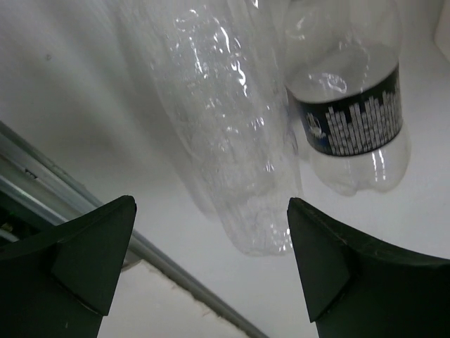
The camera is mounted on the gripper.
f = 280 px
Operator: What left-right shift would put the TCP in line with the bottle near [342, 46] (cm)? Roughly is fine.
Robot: 6 cm right, roughly.
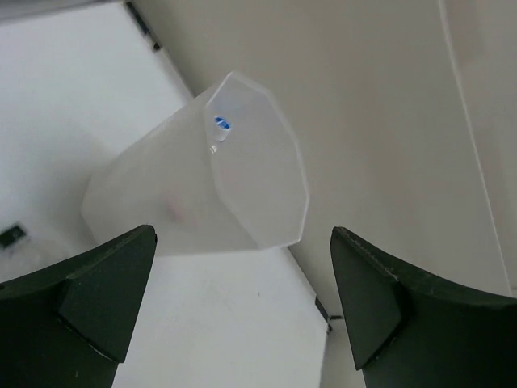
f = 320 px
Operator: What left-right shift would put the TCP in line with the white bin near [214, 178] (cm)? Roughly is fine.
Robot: 3 cm left, roughly.
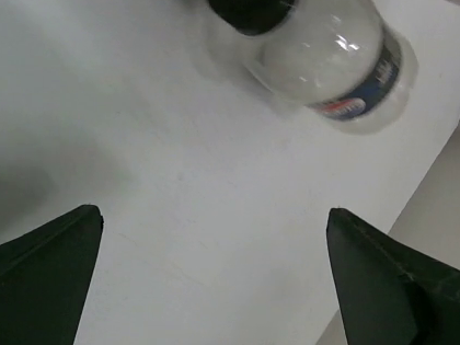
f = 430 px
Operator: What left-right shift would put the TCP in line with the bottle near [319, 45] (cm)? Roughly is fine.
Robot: 4 cm right, roughly.
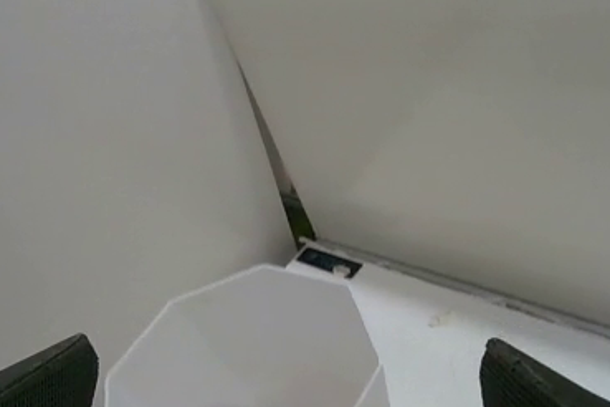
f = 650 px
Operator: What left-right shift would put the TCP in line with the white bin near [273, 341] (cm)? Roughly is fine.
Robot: 3 cm left, roughly.
